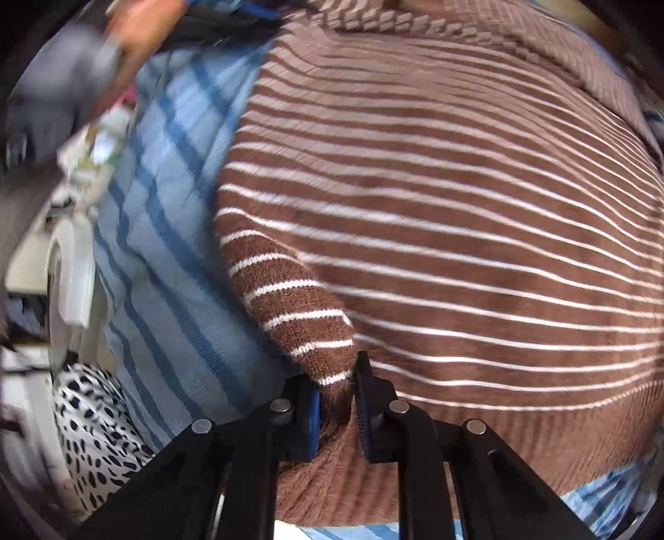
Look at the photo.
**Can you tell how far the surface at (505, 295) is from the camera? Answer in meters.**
0.110 m

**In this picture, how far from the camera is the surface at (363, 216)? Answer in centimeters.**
12.6 cm

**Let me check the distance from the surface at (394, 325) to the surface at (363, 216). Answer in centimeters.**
5.6 cm

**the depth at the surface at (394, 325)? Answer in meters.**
0.121 m

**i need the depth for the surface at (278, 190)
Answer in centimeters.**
13.5 cm

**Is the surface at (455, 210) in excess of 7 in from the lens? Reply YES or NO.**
NO

